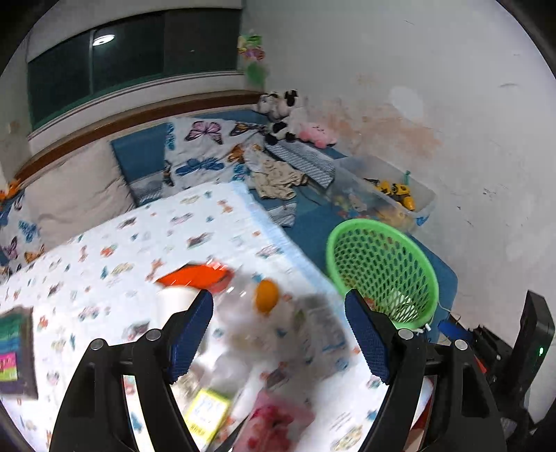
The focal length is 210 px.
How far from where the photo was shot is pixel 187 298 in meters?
0.251

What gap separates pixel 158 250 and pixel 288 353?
12.06 inches

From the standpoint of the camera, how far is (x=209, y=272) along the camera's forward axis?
261 millimetres

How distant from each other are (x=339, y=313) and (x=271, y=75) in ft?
5.536

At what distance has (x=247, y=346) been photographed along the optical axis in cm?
26.7

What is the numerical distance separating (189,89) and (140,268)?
1.771 m

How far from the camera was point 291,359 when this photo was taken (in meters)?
0.257

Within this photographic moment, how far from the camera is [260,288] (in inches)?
10.74

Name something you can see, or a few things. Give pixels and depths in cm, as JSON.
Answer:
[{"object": "yellow-green carton", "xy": [208, 413], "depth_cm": 15.5}, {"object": "basket", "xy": [382, 264], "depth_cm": 51.0}, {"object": "orange cap", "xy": [265, 292], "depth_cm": 26.8}, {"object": "pink packet", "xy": [278, 420], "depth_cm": 17.8}, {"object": "orange wrapper", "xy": [195, 278], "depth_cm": 25.9}]

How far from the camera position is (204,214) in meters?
0.467

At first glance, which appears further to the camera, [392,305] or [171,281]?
[392,305]

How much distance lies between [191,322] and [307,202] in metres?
1.016

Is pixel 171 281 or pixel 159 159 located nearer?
pixel 171 281

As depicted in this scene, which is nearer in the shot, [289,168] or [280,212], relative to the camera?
[280,212]

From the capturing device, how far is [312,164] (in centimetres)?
107.9

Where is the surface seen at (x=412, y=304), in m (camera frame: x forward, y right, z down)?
(0.403, 0.312, 0.157)

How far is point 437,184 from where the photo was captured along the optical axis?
2.425ft

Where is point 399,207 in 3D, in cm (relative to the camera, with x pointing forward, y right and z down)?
(65.3, 42.7, -10.1)
